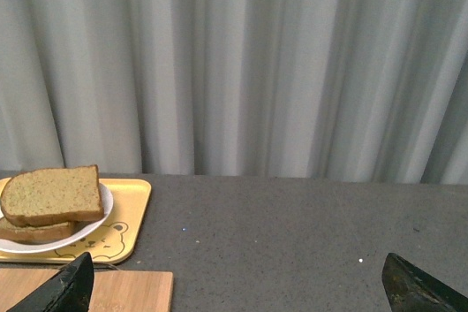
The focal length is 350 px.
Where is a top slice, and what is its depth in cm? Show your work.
Position in the image: (45, 196)
Edge pixels: (0, 201), (100, 191)
Apparent span = sqrt((100 - 0)^2 + (201 - 191)^2) = 100 px
Actual span ≈ 14.4 cm
Depth = focal length * actual span / apparent span = 350 * 14.4 / 100 = 50.4 cm
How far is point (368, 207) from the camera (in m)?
0.628
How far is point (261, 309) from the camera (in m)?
0.430
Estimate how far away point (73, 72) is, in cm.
63.5
